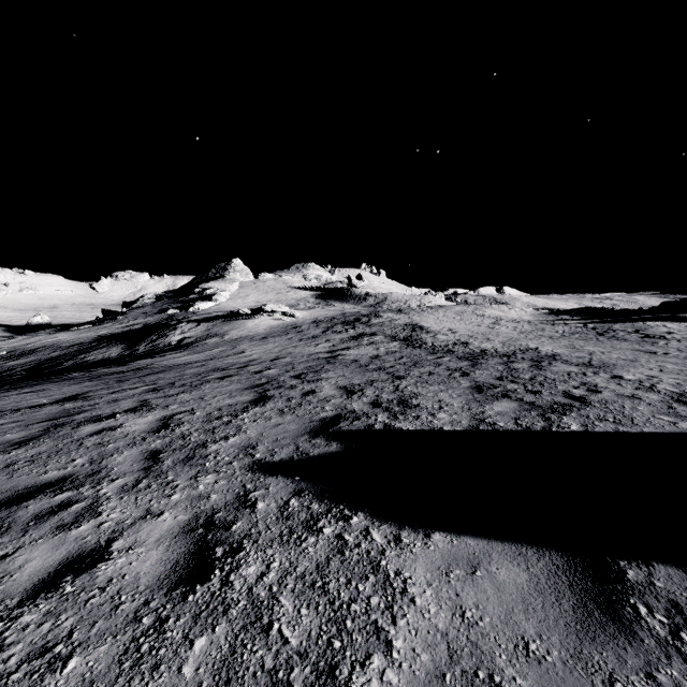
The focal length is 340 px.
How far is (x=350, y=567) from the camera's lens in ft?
8.86

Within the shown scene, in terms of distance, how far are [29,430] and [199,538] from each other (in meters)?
5.65

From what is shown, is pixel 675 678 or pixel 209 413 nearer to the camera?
pixel 675 678

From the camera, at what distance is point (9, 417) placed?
25.0 feet

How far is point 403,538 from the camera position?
9.87 feet

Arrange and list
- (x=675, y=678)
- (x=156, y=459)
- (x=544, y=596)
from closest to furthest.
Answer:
(x=675, y=678) → (x=544, y=596) → (x=156, y=459)

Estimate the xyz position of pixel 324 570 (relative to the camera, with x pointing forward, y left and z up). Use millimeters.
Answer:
(2682, 147, -1772)

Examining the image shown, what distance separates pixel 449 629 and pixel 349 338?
20.7 m

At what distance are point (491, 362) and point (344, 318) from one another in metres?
23.3

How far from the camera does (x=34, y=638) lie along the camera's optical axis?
2223mm

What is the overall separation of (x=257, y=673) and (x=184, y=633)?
0.60 m

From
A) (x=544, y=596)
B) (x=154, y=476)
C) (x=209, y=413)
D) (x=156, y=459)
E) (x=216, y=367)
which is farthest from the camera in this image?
(x=216, y=367)

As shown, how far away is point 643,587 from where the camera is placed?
7.81 feet

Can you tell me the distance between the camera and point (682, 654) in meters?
1.93

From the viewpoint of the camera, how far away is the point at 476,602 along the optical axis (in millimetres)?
2324

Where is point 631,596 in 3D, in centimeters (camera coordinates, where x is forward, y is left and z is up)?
(232, -194, -170)

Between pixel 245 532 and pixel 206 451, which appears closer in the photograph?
pixel 245 532

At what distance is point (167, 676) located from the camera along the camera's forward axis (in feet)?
6.39

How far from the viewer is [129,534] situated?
326cm

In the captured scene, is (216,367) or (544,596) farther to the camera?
(216,367)

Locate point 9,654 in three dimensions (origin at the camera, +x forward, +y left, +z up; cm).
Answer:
(212, 206, -192)

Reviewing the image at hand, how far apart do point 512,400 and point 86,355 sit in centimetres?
3244

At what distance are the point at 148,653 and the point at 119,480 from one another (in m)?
2.79
